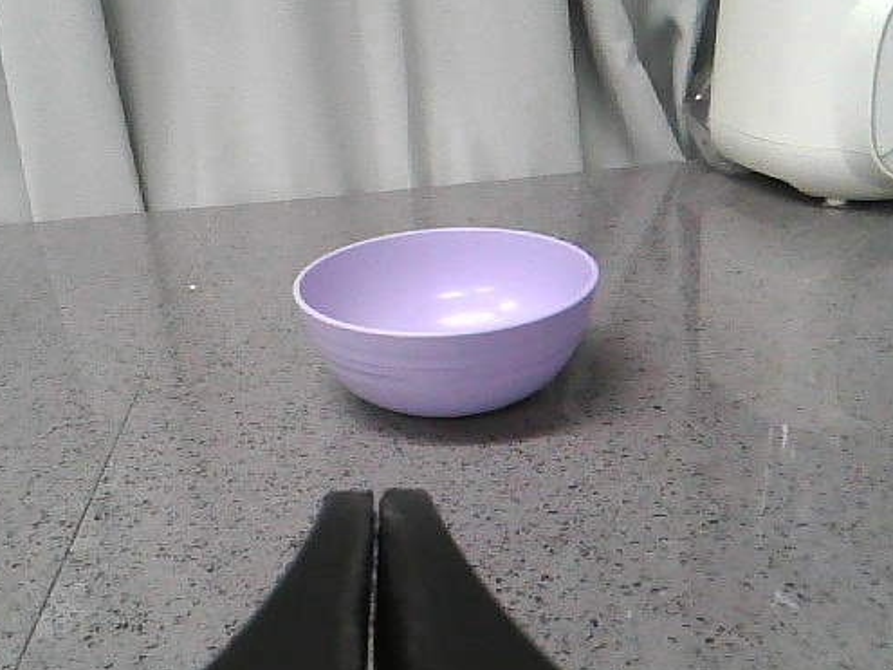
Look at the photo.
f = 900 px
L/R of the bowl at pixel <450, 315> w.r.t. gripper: right
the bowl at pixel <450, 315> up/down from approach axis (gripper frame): down: 0.08 m
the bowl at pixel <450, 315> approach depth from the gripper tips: 0.32 m
